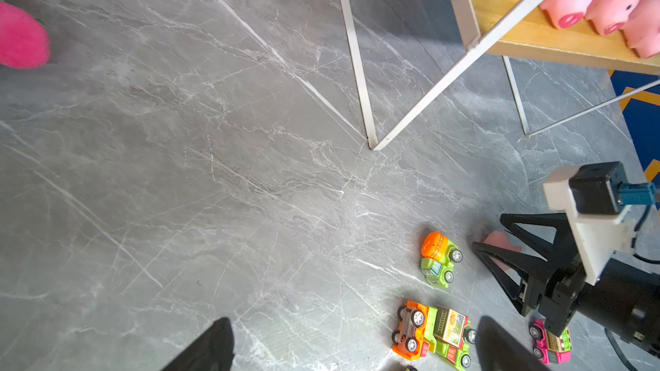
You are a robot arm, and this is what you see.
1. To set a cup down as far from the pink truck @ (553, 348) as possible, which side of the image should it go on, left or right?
left
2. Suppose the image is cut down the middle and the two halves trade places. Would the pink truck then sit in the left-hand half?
yes
